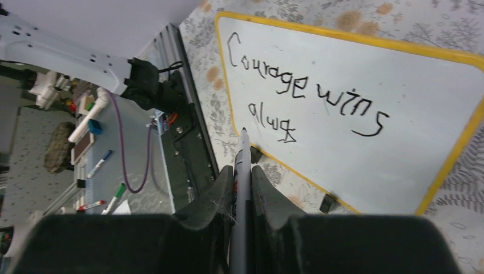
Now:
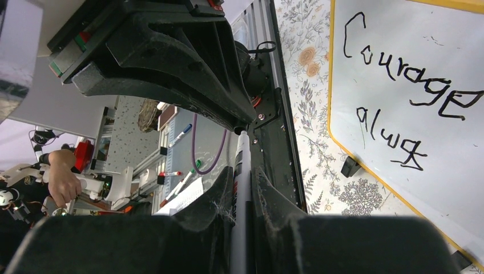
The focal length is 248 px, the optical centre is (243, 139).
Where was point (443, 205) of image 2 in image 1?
[312, 163]
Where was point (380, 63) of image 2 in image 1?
[254, 67]
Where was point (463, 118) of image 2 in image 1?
[304, 96]
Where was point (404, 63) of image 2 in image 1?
[266, 65]
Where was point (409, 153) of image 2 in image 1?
[286, 130]
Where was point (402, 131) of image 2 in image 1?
[278, 114]
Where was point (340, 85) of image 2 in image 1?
[234, 89]
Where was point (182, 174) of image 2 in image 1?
[106, 202]
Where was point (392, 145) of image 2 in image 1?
[275, 128]
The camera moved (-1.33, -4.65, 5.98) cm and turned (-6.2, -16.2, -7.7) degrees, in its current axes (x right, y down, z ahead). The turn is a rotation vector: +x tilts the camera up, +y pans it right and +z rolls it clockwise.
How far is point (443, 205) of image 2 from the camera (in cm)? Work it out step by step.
Same point in image 1: (312, 163)
Lens distortion: small
Corrected for the turn = (312, 163) rotated by (6.2, 16.2, 7.7) degrees = (393, 153)
Disparity in y = 153 - 205 = -52 px
Pixels from centre = 153 - 139 = 14 px
Depth = (focal length × move down - pixels from centre × move ahead) / disparity = (248 × (-4.65) - 14 × 5.98) / (-52) = (-1153.2 - 83.72) / (-52) = -1236.92 / (-52) = 23.8 cm
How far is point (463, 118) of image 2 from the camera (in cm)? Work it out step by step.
Same point in image 1: (304, 96)
Lens distortion: small
Corrected for the turn = (304, 96) rotated by (6.2, 16.2, 7.7) degrees = (397, 75)
Disparity in x = 397 - 463 = -66 px
Pixels from centre = 397 - 243 = 154 px
Depth = (focal length × move right - pixels from centre × move ahead) / disparity = (248 × (-1.33) - 154 × 5.98) / (-66) = (-329.84 - 920.92) / (-66) = -1250.76 / (-66) = 19.0 cm
